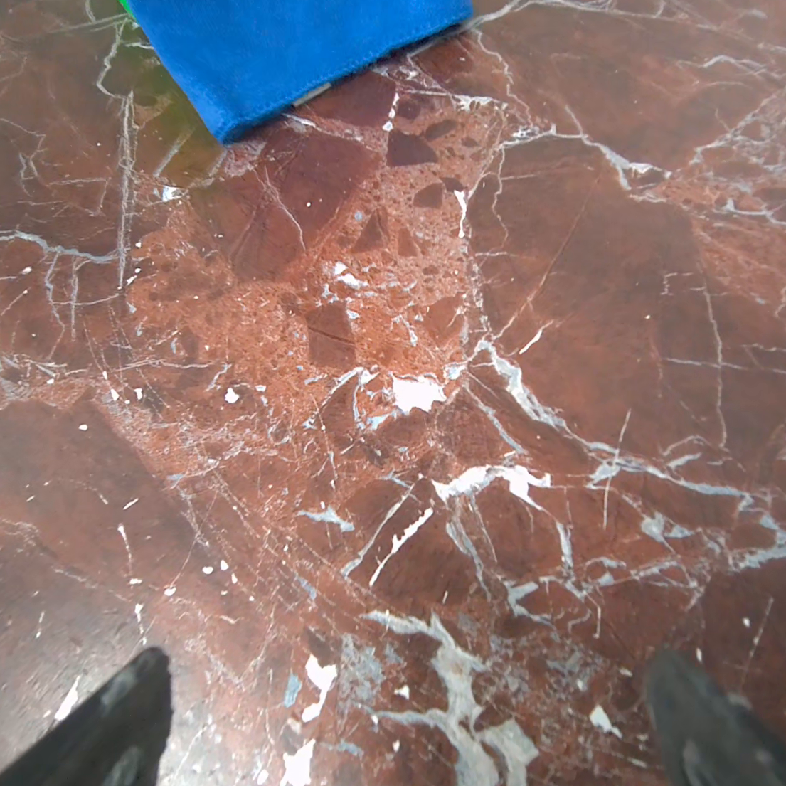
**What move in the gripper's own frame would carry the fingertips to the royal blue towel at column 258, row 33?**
2.8 in left; 5.2 in up; 9.5 in forward

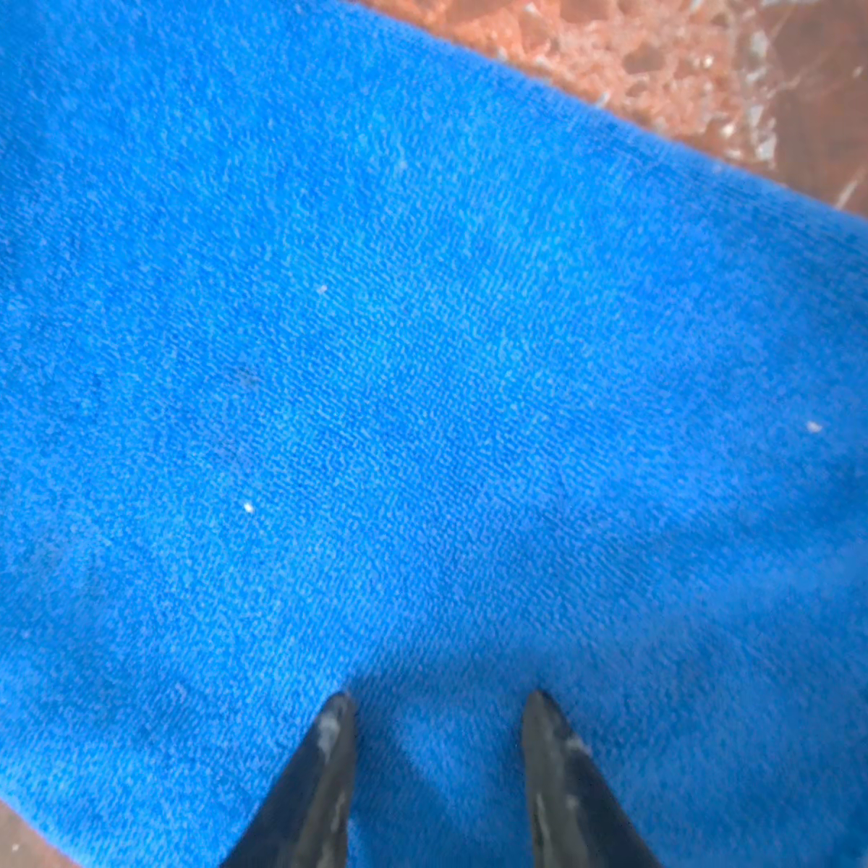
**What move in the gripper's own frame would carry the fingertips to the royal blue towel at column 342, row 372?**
0.7 in left; 2.1 in up; 1.3 in forward

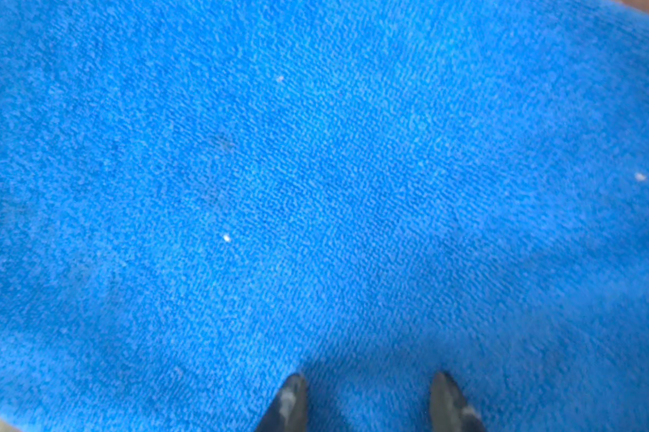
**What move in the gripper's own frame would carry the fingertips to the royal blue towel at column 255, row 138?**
1.1 in left; 2.1 in up; 1.4 in forward

